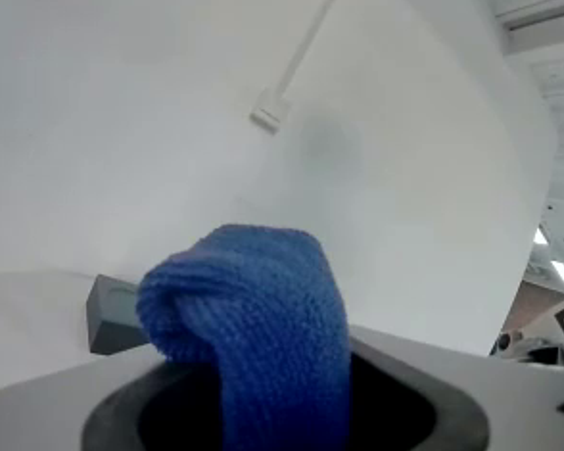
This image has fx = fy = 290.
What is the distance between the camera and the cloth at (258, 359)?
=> 0.075 m
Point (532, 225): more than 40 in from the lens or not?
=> Yep
